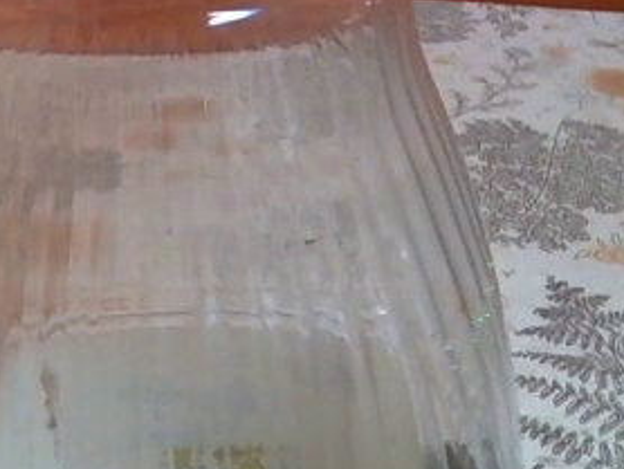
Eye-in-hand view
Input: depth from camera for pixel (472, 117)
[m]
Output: 0.459 m
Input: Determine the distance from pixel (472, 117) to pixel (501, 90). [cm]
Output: 4.0 cm
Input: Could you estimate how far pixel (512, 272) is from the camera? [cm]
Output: 34.3 cm
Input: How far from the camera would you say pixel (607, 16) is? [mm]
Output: 595 mm
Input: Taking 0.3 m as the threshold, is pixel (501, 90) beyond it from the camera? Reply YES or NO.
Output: YES
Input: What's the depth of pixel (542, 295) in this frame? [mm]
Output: 332 mm
